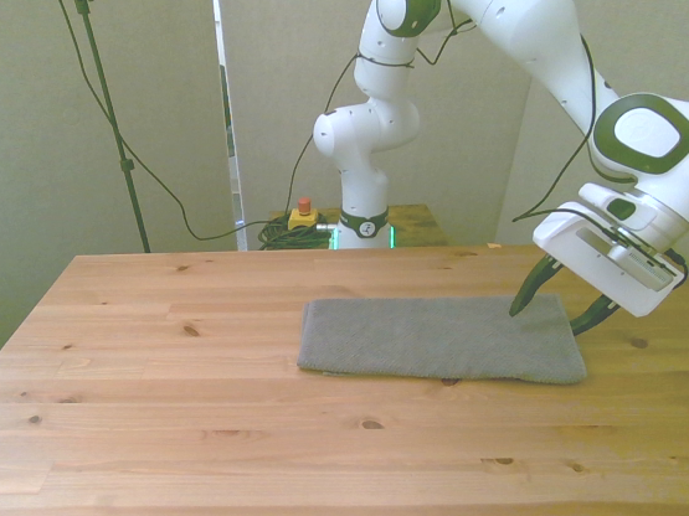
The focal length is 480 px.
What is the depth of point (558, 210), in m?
0.650
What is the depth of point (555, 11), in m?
0.648
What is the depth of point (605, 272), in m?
0.651
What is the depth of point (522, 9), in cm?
65.4
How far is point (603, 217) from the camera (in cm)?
61.3
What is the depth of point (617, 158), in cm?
61.3
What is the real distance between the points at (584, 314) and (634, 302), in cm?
6.3
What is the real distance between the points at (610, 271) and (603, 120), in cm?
19.5
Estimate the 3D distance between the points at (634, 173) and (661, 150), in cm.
4.2
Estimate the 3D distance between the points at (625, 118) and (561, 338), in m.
0.305
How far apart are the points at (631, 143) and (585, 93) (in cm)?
16.8
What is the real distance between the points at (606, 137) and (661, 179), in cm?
8.2
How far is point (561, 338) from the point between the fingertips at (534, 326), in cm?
4.2
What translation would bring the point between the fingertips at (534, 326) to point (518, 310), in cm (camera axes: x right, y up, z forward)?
-3.3, 2.5, -2.0
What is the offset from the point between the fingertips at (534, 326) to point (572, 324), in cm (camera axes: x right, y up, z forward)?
5.3, 0.4, -0.7
